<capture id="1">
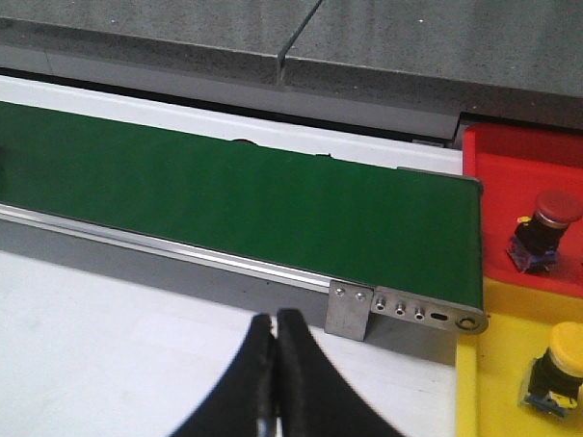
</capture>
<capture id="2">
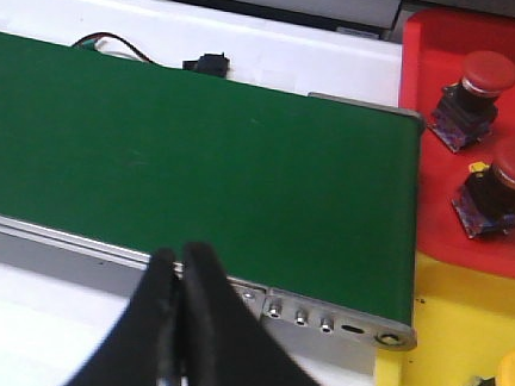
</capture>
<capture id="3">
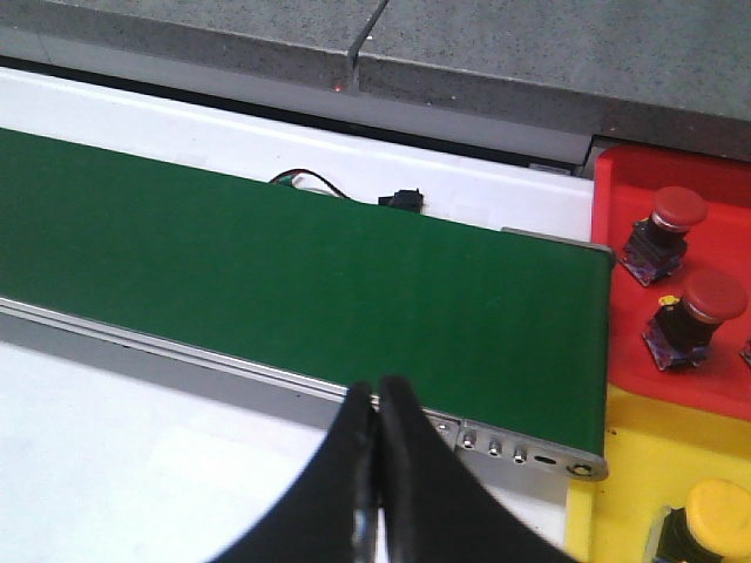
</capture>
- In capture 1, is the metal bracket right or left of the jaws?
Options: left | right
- right
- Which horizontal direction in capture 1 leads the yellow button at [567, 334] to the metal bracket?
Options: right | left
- left
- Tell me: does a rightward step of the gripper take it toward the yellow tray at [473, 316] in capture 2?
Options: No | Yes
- Yes
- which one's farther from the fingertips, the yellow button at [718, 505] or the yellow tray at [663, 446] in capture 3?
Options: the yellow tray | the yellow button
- the yellow tray
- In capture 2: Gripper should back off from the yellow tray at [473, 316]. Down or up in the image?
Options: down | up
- up
